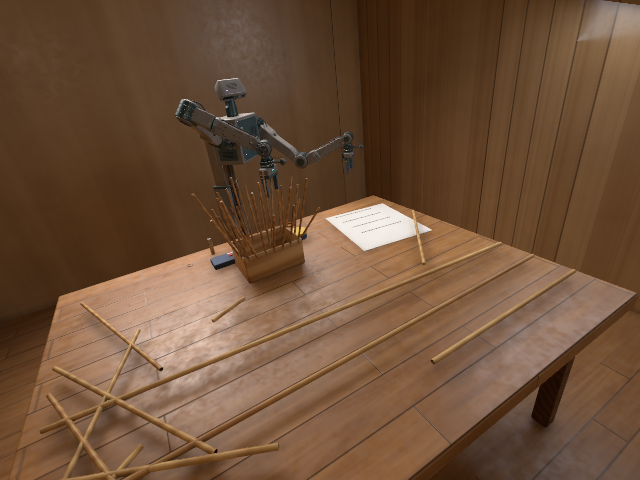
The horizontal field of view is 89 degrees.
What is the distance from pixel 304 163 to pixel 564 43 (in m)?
1.698

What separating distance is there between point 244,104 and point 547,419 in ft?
10.213

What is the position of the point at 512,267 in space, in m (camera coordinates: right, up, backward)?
(0.745, -0.106, -1.265)

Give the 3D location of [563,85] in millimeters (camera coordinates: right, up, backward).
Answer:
(1477, 937, -1982)

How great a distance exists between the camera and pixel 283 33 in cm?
300.0

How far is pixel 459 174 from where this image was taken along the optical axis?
111.45 inches

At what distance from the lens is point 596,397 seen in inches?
61.94

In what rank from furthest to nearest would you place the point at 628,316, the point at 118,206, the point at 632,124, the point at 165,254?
the point at 165,254
the point at 118,206
the point at 628,316
the point at 632,124

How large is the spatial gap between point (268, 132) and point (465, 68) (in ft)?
5.202

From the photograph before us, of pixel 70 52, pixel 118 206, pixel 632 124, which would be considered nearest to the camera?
pixel 632 124

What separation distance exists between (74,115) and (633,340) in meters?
3.966

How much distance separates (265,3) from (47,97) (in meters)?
1.875

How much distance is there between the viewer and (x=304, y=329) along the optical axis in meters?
1.139

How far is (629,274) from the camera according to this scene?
1993mm

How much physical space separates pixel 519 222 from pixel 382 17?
7.243 feet

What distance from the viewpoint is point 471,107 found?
8.337 feet

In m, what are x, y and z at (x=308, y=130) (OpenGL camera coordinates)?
(-0.122, 1.157, -3.453)

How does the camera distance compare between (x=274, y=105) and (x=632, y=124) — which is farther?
(x=274, y=105)

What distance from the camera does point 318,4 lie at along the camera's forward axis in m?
3.067

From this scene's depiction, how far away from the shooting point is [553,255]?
7.718ft

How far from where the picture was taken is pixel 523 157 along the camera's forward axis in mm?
2319

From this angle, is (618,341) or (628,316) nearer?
(618,341)

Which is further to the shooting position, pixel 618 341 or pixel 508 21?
pixel 508 21
